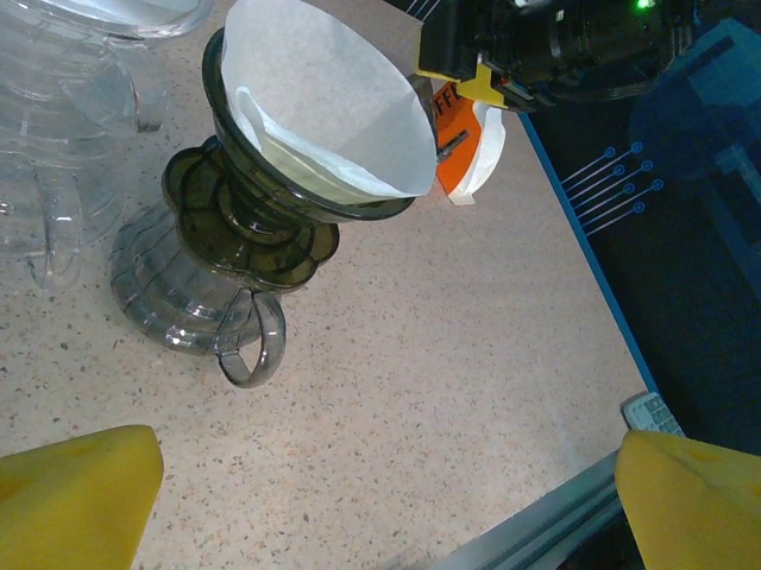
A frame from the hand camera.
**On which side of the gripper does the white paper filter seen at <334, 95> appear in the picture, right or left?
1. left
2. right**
1

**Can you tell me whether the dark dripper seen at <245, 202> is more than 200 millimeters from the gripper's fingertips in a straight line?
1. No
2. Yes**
1

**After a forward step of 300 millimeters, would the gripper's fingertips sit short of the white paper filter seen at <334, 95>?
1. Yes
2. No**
2

